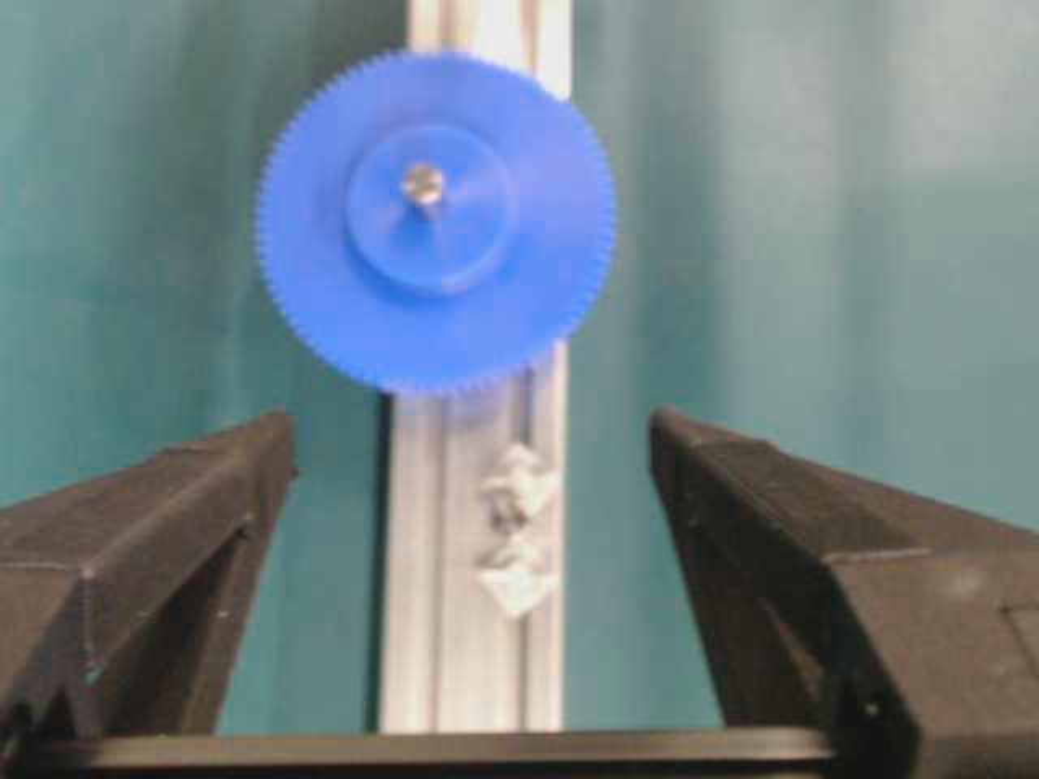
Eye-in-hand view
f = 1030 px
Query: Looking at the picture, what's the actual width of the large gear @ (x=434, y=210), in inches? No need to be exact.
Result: About 5in, judging by the image.
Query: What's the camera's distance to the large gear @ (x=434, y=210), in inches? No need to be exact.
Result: Depth: 13in.
